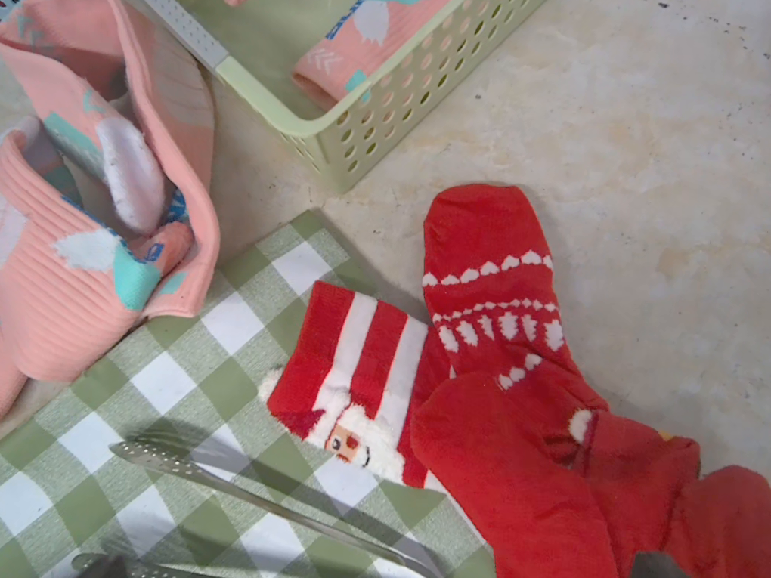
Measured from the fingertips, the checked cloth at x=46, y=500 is 26 cm away.
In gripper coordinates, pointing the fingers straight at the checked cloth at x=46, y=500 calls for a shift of 18 cm left and 13 cm down.
